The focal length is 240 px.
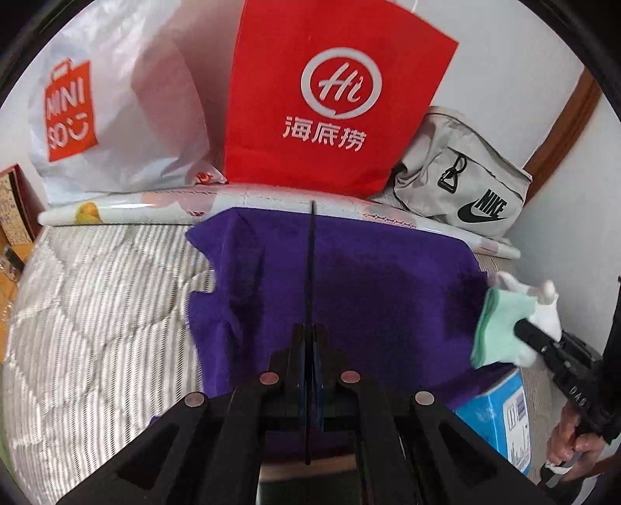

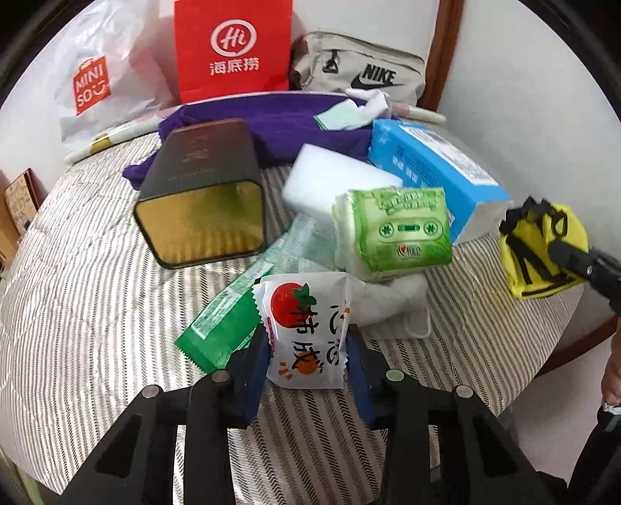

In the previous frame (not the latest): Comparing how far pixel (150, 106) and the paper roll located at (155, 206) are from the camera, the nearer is pixel (150, 106).
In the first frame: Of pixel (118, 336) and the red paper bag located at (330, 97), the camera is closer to pixel (118, 336).
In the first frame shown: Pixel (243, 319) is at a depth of 0.174 m.
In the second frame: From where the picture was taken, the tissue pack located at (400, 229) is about 0.129 m away.
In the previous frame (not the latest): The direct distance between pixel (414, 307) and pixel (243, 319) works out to 0.188 m.
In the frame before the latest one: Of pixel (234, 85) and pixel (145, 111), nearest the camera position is pixel (145, 111).
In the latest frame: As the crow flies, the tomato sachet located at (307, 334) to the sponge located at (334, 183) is 0.102 m.
